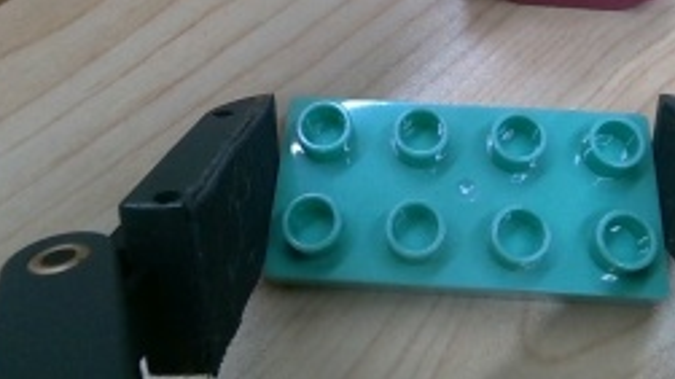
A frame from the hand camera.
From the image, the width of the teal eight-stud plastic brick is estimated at 2.8 centimetres.
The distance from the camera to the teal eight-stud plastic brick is 8.7 centimetres.
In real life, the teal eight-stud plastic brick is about 5.7 centimetres long.
